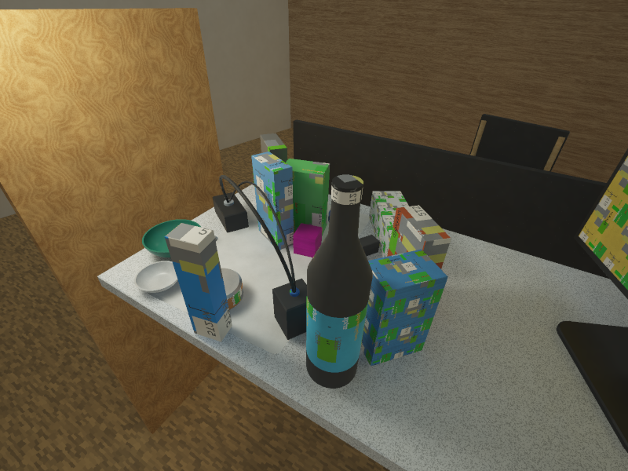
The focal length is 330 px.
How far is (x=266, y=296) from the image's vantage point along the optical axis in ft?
1.949

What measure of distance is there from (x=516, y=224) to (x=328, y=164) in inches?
21.23

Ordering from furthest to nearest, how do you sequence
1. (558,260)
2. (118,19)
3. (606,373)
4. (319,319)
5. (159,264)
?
(558,260)
(118,19)
(159,264)
(606,373)
(319,319)

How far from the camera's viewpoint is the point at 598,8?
1963 millimetres

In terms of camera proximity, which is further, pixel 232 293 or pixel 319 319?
pixel 232 293

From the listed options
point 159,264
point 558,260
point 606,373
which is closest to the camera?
point 606,373

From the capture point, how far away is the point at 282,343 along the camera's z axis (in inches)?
20.22

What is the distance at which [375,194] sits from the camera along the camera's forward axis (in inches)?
30.03

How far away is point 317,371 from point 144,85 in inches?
30.38

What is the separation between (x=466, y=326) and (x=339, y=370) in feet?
0.830

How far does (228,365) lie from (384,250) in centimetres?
37.2

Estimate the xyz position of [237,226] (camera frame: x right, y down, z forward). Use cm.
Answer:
(-17.7, -2.1, 75.3)

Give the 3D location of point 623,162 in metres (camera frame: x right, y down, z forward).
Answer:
(0.509, -0.121, 0.535)

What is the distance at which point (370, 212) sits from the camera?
0.795m

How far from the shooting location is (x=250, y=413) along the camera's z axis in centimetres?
130.6

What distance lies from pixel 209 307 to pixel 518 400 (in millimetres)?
448

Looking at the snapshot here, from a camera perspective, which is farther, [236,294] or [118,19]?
[118,19]

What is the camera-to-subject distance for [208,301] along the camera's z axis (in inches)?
18.12

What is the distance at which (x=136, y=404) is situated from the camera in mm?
1114

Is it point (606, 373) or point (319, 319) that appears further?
point (606, 373)

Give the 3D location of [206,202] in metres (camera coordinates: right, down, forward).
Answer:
(-0.362, -0.112, 1.092)

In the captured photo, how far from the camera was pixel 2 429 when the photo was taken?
1239mm

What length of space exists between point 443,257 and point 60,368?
1728mm
